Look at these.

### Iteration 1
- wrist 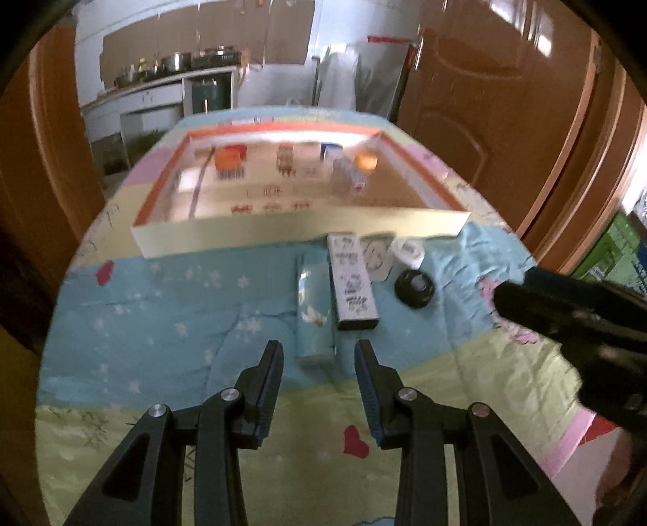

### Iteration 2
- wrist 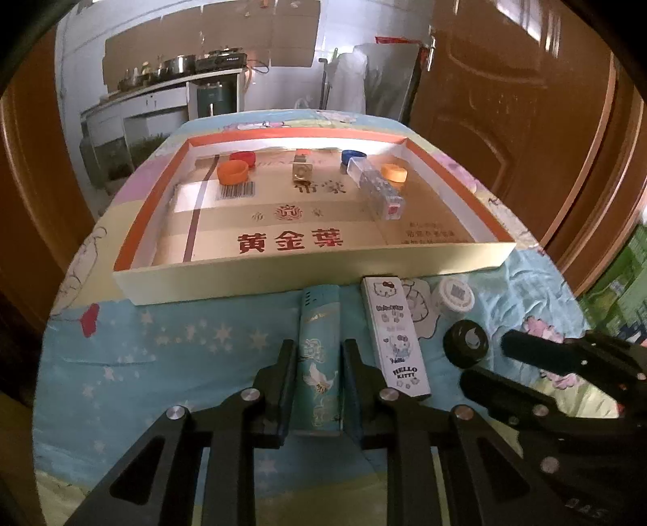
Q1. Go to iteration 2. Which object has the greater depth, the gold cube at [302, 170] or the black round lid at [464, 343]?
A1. Probably the gold cube.


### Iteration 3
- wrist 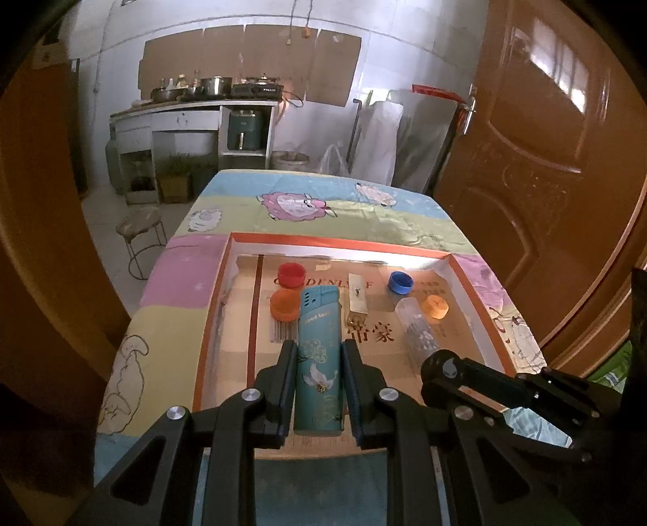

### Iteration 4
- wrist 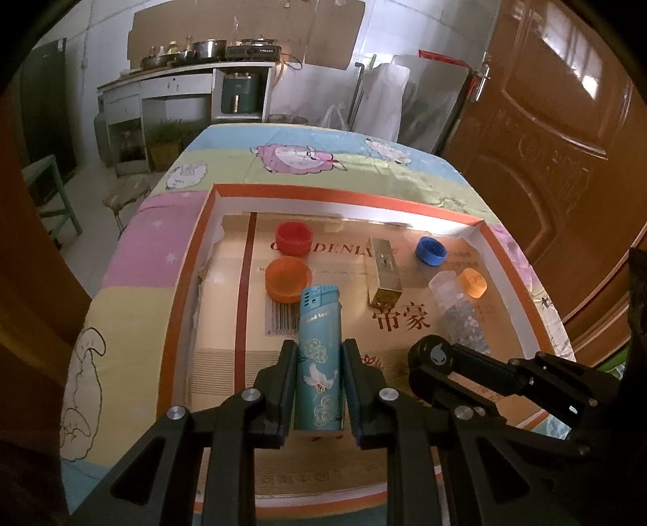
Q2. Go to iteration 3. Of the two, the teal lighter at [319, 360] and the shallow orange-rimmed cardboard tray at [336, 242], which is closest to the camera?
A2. The teal lighter is closer to the camera.

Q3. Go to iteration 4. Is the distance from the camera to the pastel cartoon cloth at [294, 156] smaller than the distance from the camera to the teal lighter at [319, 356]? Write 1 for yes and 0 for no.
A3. 0


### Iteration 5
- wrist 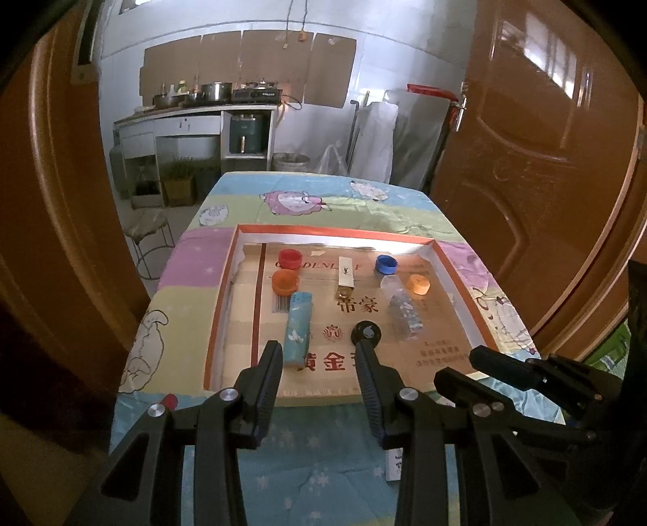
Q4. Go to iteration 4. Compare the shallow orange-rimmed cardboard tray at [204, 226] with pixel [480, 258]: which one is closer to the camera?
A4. Pretty sure it's the shallow orange-rimmed cardboard tray at [204, 226].

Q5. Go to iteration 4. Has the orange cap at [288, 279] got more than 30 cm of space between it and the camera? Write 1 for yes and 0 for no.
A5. 0

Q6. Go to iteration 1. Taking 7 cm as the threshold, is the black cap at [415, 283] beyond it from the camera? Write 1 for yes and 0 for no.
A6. 1

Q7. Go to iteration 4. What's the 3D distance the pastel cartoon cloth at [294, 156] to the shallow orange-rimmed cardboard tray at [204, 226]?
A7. approx 21.2 cm

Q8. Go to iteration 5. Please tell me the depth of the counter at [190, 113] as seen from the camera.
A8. Its depth is about 113.6 cm.

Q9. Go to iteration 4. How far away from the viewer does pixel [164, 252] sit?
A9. Around 17.4 cm.

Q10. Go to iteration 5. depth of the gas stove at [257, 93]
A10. The depth is 113.2 cm.

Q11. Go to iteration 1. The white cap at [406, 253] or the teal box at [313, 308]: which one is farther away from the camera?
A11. The white cap, by depth.

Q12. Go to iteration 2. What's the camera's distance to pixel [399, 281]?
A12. It's roughly 15.1 cm from the lens.

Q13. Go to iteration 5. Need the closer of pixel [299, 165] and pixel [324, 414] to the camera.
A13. Closer: pixel [324, 414]

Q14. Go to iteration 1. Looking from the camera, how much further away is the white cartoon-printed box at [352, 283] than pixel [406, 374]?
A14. That's about 2.6 cm.

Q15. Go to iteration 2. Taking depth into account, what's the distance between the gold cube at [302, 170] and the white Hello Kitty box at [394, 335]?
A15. Approximately 16.6 cm.

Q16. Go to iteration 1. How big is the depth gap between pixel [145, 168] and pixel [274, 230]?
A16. 8.1 cm more distance.

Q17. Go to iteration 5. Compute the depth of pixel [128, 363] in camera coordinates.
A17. That's 18.1 cm.

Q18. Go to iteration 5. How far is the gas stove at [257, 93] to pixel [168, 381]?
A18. Around 156.5 cm.

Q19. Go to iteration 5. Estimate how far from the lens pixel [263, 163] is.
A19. Looks like 154.5 cm.

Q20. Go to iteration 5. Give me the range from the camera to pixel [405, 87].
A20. About 153.0 cm.

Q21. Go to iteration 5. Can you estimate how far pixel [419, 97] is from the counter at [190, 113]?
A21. approx 145.8 cm

